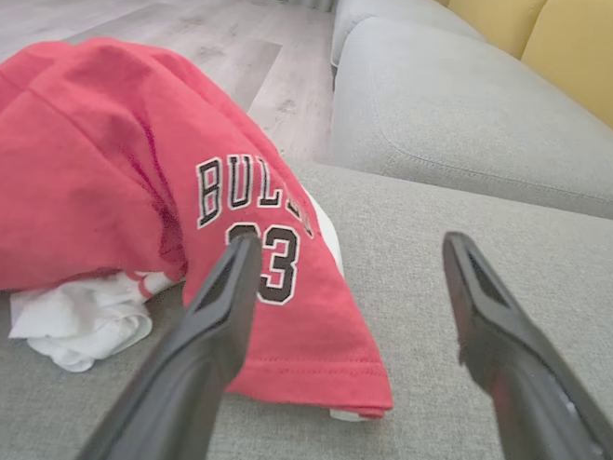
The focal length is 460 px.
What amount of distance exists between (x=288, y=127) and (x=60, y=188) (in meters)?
1.274

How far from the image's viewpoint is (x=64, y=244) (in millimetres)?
172

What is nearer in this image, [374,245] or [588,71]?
[374,245]

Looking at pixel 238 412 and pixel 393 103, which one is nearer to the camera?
pixel 238 412

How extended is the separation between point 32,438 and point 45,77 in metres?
0.134

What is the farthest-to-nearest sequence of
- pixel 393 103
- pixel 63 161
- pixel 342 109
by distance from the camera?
pixel 342 109, pixel 393 103, pixel 63 161

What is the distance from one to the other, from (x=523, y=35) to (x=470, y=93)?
95.8 centimetres

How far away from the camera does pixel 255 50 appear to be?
2046 mm

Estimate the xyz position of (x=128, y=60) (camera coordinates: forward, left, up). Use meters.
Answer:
(0.178, 0.068, 0.065)

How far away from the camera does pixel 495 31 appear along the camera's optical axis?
1.681 metres

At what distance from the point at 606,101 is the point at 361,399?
111.2 centimetres

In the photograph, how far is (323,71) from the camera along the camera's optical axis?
198.8cm

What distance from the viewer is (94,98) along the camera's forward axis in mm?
171

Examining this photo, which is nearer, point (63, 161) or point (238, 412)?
point (63, 161)

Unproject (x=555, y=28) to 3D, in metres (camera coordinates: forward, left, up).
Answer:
(1.298, -0.764, 0.620)

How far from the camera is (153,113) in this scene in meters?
0.178

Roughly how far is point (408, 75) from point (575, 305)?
0.647m

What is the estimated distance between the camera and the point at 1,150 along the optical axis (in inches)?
6.42

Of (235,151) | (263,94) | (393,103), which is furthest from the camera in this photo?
(263,94)

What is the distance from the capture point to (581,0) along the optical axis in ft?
3.916

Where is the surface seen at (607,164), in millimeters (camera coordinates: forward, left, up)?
(655, -465, 101)

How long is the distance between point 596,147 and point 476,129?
0.760 ft

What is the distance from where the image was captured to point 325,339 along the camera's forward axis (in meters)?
0.191
